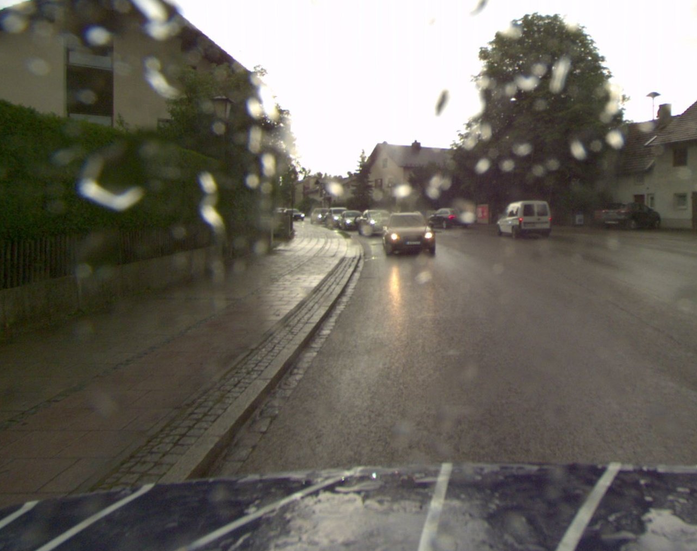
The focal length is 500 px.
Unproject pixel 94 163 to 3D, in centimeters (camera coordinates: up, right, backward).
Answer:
(167, -355, -796)

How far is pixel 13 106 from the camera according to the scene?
933 inches

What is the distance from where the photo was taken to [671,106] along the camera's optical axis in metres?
30.8

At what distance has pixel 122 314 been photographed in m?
8.28

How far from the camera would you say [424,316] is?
774cm

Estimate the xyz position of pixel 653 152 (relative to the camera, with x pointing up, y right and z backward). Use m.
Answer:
(7.96, 20.20, -28.96)

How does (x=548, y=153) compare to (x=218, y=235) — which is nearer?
(x=218, y=235)

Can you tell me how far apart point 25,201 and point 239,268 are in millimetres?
7067

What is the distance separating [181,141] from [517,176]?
2339 cm

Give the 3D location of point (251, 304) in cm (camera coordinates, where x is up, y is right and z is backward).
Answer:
(-43, -146, -880)

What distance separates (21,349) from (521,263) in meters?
11.1

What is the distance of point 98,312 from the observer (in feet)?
26.8

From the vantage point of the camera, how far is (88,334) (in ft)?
23.2

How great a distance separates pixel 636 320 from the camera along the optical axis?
6541 millimetres

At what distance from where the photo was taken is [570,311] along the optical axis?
7.39 meters

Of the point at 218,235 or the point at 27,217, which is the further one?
the point at 218,235

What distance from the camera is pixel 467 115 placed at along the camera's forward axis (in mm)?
36639

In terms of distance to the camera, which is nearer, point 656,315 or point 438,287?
point 656,315

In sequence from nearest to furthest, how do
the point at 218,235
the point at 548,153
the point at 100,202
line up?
the point at 100,202, the point at 218,235, the point at 548,153

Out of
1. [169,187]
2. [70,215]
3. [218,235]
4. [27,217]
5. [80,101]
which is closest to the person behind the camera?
[27,217]

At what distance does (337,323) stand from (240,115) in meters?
8.01

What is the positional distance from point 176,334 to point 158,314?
1458 millimetres

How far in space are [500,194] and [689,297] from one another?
30665 mm
